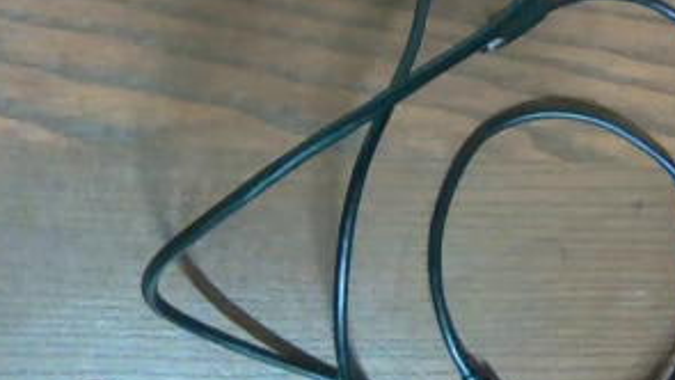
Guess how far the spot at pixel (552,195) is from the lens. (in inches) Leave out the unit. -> 11.2
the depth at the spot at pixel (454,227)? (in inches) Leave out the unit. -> 11.0
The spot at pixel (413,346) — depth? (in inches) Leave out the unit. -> 10.9
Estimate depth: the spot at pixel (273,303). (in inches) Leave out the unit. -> 10.7
